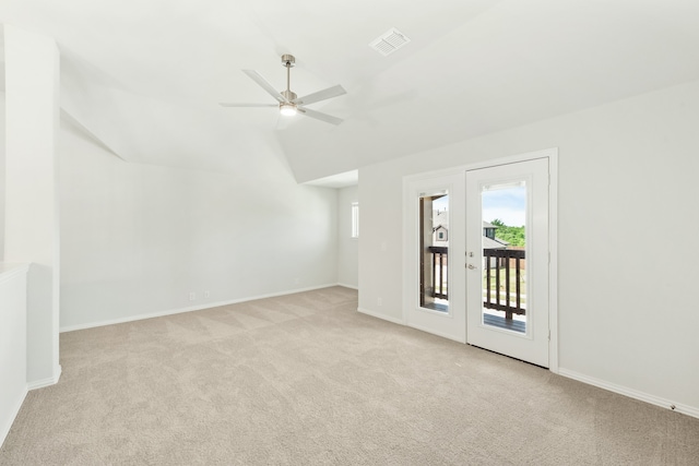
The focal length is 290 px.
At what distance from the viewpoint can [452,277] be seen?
12.0 feet

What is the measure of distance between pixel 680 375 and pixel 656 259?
2.96 ft

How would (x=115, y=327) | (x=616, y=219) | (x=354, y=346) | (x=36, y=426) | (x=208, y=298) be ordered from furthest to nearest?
(x=208, y=298), (x=115, y=327), (x=354, y=346), (x=616, y=219), (x=36, y=426)

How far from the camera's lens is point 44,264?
8.39ft

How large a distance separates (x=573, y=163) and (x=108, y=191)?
6.00 metres

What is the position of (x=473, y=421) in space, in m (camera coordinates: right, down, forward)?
(0.90, 1.37, 2.11)

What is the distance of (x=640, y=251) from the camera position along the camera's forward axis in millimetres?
2406

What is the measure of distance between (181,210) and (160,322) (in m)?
1.88

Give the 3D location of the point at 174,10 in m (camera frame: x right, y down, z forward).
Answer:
(-1.30, -1.66, 2.16)

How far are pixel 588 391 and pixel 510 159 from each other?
2.28 m

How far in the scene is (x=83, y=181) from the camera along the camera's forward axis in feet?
13.9

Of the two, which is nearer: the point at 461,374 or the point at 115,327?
the point at 461,374

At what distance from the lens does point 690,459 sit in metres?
1.77

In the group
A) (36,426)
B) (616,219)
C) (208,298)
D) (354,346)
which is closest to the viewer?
(36,426)

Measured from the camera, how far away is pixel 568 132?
2.77m

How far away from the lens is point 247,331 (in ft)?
13.3

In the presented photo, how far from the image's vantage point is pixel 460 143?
3609 millimetres

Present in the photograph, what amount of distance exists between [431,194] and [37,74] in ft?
13.7

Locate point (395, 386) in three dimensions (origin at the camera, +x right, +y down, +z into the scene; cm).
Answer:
(41, 137, 259)

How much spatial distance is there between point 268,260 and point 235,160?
2083 millimetres

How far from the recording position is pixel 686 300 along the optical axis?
2227 millimetres

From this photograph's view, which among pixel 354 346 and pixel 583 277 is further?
pixel 354 346
